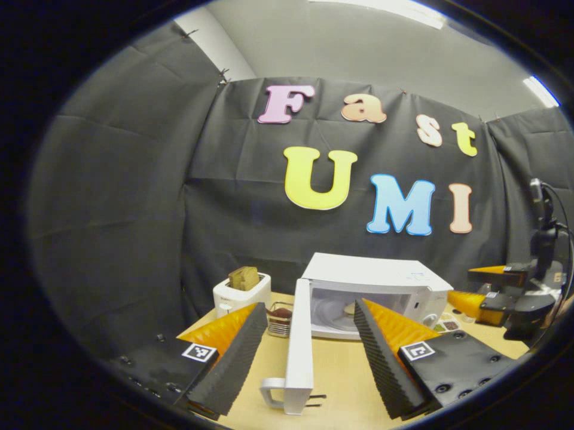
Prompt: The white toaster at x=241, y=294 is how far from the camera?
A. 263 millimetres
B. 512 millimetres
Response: B

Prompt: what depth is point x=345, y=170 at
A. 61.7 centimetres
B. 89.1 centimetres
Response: B

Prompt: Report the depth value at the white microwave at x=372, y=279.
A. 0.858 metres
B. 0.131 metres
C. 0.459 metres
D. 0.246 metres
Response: C

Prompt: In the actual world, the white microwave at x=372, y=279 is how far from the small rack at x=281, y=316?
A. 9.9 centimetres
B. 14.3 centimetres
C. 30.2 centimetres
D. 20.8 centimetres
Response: C

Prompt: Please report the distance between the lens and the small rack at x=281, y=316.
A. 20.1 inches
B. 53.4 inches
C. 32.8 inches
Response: A

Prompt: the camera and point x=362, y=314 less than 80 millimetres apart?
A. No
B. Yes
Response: A

